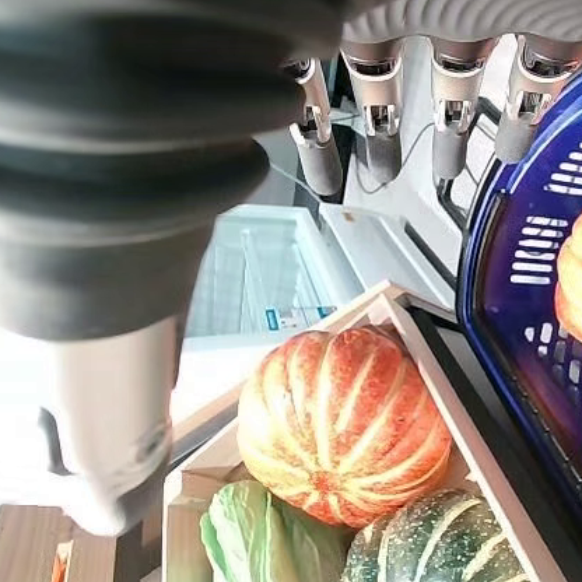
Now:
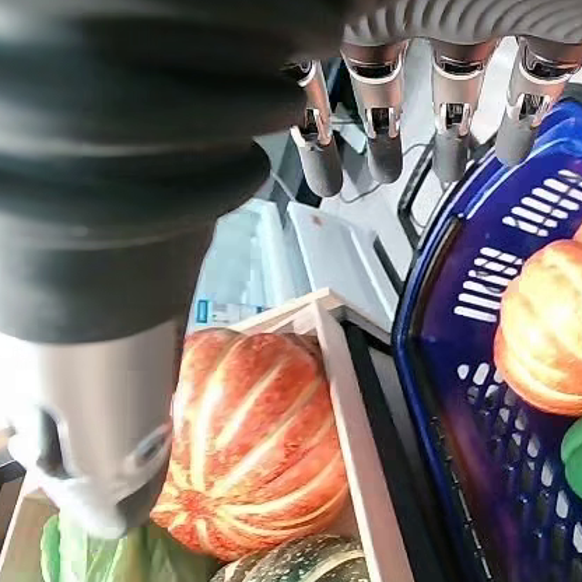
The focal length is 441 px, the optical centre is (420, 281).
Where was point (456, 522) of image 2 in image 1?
[554, 463]
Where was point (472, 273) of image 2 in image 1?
[522, 242]
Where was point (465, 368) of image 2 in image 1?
[530, 330]
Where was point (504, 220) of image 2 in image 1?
[545, 188]
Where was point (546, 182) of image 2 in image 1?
[581, 145]
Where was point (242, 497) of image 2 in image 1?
[365, 469]
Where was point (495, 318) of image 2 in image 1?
[550, 280]
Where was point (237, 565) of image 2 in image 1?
[372, 527]
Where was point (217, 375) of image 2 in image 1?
[324, 371]
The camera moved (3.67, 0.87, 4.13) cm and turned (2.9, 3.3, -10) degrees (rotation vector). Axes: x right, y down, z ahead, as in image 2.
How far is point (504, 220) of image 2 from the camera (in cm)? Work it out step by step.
Match in image 1: (545, 188)
Lens distortion: small
With the camera's turn undone = (545, 188) rotated by (-2.9, -3.3, 10) degrees = (529, 233)
Parallax in x = 529 − 504 = 25 px
Pixels from centre = 529 − 420 = 109 px
Depth = (focal length × move right − pixels from centre × move ahead) / parallax = (441 × 3.67 − 109 × 4.13) / 25 = (1618.47 − 450.17) / 25 = 1168.3 / 25 = 46.7 cm
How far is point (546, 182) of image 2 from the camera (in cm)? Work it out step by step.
Match in image 1: (581, 145)
Lens distortion: small
With the camera's turn undone = (581, 145) rotated by (-2.9, -3.3, 10) degrees = (569, 198)
Parallax in x = 569 − 546 = 23 px
Pixels from centre = 569 − 420 = 149 px
Depth = (focal length × move right − pixels from centre × move ahead) / parallax = (441 × 3.67 − 149 × 4.13) / 23 = (1618.47 − 615.37) / 23 = 1003.1 / 23 = 43.6 cm
